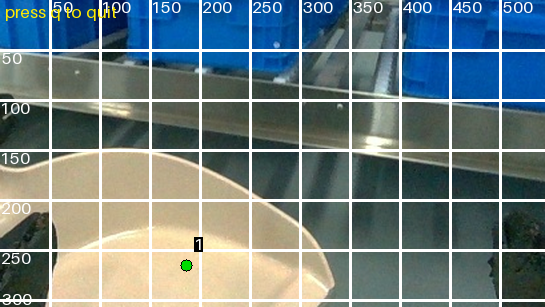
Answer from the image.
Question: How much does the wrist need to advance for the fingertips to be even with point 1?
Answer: approximately 15.6 cm

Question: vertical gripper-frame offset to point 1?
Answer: down: 17.0 cm

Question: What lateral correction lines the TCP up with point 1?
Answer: left: 3.2 cm

